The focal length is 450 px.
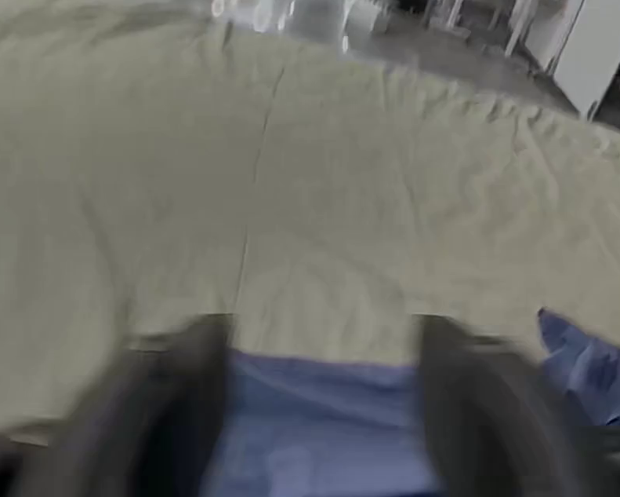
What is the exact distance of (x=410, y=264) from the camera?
515 millimetres

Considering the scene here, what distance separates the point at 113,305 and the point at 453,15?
443.7 centimetres

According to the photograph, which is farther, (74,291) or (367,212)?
(367,212)

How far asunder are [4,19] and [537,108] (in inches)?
52.63

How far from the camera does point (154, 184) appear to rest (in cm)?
49.6

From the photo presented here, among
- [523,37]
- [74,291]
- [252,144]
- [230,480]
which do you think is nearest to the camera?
[230,480]

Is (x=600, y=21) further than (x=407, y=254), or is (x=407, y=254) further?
(x=600, y=21)

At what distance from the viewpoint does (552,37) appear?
10.602 ft

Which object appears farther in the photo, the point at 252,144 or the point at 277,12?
the point at 277,12

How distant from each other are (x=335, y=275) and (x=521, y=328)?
223mm

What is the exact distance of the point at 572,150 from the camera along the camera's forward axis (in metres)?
0.920

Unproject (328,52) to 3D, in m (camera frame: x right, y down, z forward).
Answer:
(0.044, -0.464, 0.989)

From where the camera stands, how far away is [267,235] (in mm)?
490

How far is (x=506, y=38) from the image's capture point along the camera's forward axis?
4123 mm

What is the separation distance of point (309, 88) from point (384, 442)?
2.146ft

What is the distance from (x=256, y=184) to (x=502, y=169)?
47.4 cm

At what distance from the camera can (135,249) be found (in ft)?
1.381

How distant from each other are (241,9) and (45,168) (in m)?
2.734

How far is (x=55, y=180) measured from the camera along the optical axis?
0.450m

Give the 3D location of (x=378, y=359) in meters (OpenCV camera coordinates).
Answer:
(0.062, 0.104, 0.408)

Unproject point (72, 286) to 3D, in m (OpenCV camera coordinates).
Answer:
(-0.210, 0.044, 0.368)

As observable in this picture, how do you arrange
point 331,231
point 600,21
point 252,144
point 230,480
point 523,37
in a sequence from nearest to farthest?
point 230,480, point 331,231, point 252,144, point 600,21, point 523,37

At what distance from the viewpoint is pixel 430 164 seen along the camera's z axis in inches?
27.67
